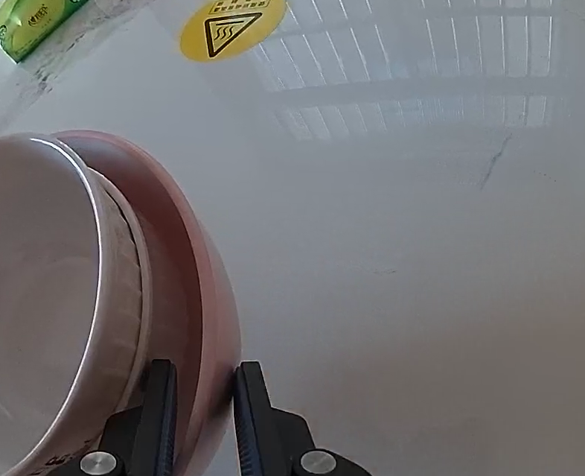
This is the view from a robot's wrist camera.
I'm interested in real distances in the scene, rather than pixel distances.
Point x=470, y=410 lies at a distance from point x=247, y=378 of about 11.6 cm.
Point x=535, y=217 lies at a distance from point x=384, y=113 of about 10.3 cm.
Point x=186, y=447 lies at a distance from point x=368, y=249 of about 14.3 cm.
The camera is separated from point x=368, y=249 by 22.3 cm.
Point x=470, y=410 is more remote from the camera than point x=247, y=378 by 6.6 cm.
